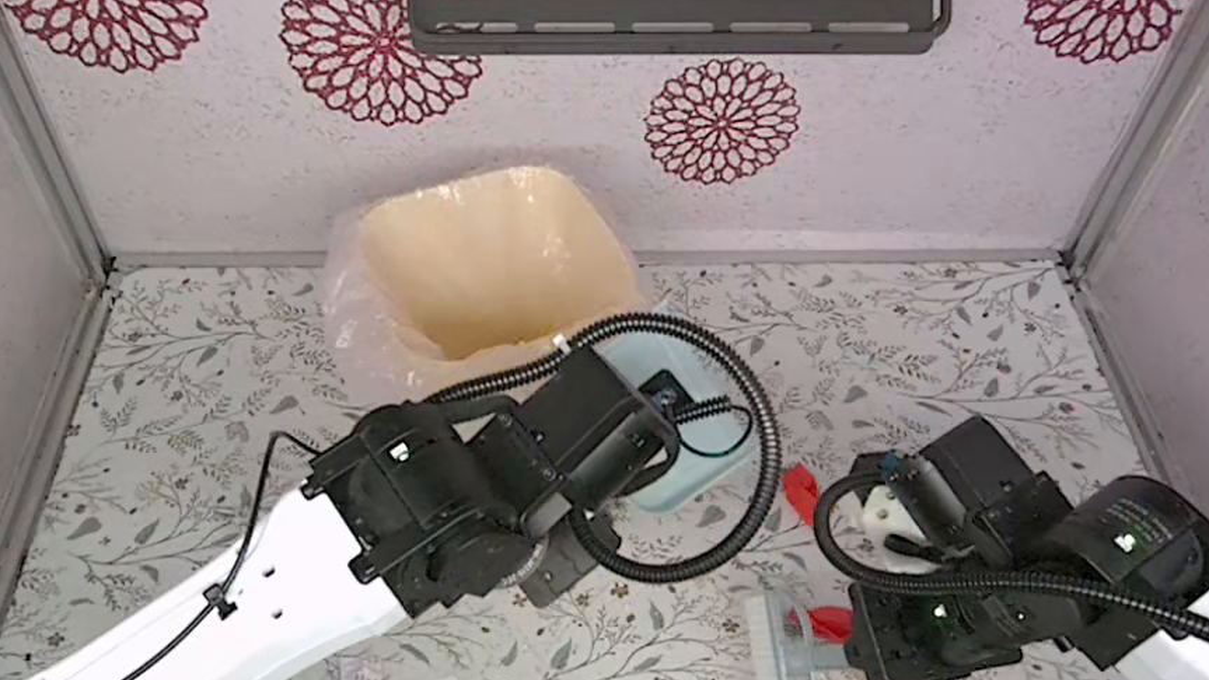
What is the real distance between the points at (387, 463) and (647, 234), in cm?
85.1
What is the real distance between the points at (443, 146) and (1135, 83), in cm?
74.3
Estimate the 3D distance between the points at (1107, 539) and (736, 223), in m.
0.81
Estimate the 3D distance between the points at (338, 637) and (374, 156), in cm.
79.9
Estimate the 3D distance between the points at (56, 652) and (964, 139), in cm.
106.4
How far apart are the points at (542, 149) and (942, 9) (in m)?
0.44
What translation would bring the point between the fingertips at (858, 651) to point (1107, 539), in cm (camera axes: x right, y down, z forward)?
4.3, -12.2, -24.7
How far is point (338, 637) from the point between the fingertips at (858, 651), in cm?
42.9
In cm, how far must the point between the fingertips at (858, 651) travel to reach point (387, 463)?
43.4
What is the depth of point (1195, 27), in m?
1.03
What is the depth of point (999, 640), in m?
0.57
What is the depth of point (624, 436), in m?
0.50
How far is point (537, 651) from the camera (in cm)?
93.4
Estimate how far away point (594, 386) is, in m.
0.49
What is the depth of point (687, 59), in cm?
108.8
